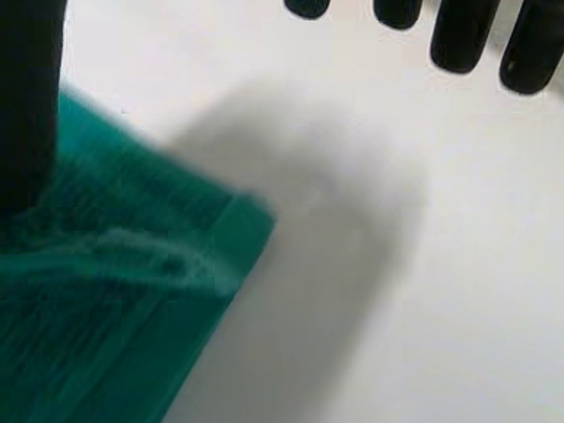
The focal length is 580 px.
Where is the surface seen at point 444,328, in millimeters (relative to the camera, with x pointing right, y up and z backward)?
(57, -41, -201)

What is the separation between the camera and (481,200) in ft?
0.92

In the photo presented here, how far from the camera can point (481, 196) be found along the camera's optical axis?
28.3 centimetres

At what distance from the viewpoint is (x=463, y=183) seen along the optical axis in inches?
11.22

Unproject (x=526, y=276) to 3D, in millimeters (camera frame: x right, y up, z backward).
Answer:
(108, -29, -252)

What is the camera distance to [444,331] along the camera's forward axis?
0.656 ft

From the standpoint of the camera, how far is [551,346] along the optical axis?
0.736ft

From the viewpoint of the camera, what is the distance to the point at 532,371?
0.21 m

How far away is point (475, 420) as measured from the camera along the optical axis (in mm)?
178

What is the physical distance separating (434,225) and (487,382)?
0.07 metres

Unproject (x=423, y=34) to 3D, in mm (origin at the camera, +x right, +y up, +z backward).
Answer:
(115, 145, -458)

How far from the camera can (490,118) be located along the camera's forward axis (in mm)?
374

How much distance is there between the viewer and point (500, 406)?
0.616ft

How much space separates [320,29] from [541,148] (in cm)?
16.8
